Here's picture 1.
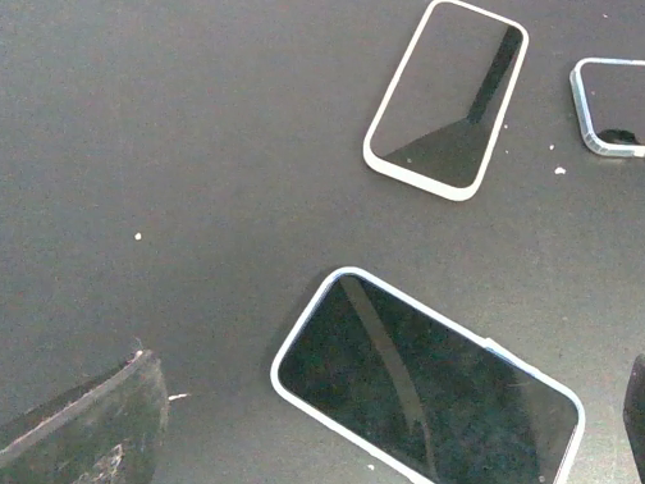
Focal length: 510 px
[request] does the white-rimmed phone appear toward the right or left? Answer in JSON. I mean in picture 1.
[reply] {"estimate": "right"}
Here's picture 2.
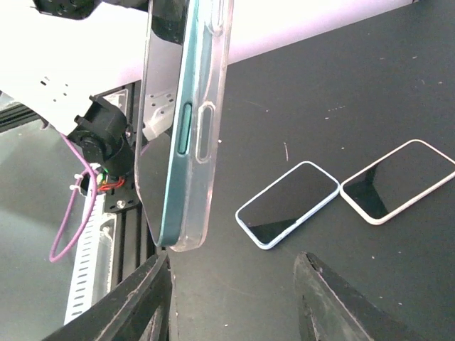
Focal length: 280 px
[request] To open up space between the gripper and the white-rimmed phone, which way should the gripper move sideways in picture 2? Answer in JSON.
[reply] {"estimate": "left"}
